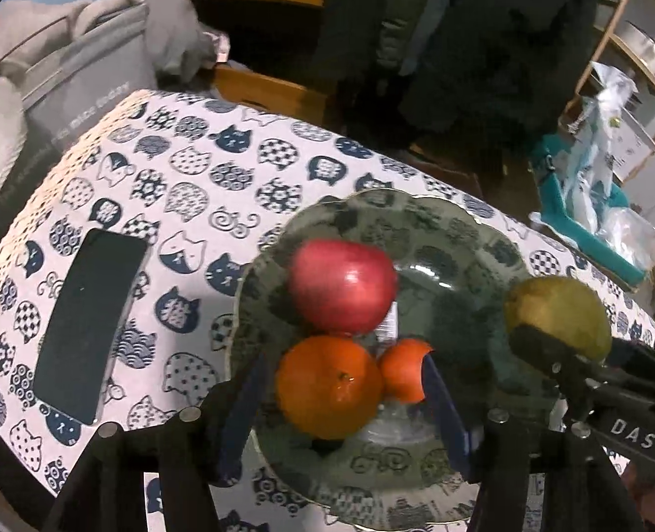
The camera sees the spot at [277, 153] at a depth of 28.7 cm.
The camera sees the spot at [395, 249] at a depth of 26.7 cm.
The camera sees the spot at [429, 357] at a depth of 10.7 cm.
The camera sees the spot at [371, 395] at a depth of 16.3 cm.
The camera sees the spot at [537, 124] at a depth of 42.1 cm.
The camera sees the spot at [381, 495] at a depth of 16.9 cm.
